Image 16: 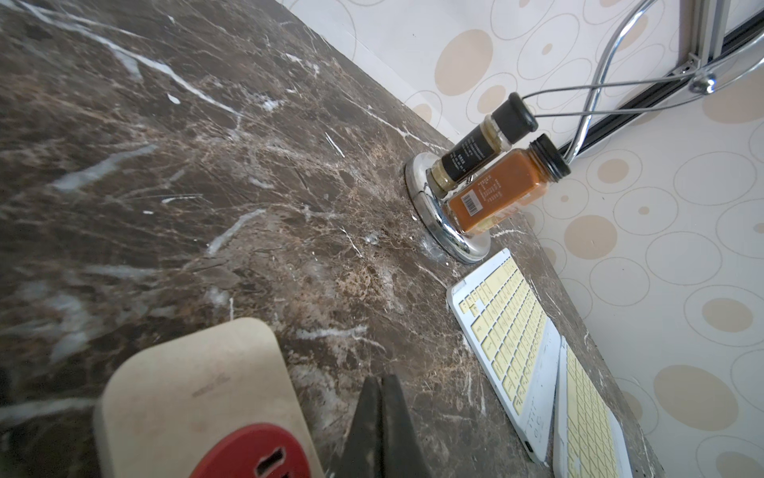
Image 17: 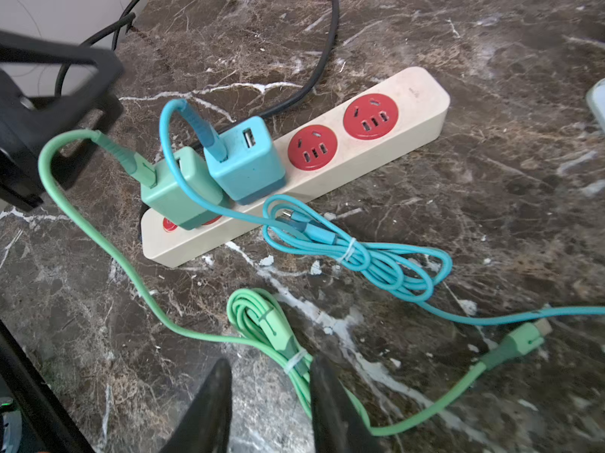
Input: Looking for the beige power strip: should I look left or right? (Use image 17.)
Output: right
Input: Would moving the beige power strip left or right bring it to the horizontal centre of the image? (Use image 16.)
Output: right
